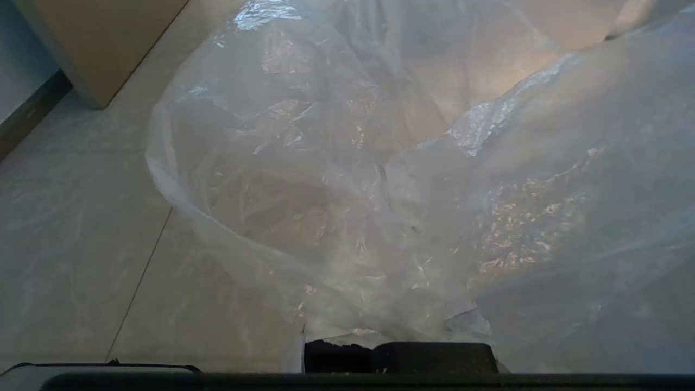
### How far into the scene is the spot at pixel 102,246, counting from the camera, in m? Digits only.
0.833

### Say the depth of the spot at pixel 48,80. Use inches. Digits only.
48.4

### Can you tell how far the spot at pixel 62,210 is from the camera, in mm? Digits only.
910

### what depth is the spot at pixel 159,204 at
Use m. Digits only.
0.890

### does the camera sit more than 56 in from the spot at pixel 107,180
Nope

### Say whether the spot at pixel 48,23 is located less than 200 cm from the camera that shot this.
Yep

